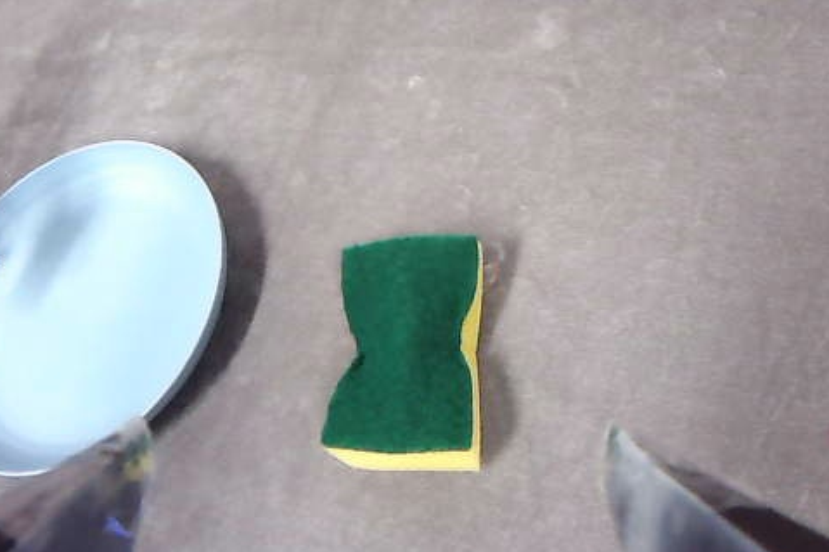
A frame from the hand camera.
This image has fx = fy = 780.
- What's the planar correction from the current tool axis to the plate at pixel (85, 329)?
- Left: 6.5 inches and down: 4.2 inches
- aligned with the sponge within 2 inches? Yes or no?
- No
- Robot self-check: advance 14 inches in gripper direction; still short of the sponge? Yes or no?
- No
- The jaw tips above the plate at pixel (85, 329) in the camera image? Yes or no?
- No
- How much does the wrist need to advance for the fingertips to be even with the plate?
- 11.5 inches
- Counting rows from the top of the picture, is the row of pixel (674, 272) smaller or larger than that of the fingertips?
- Smaller
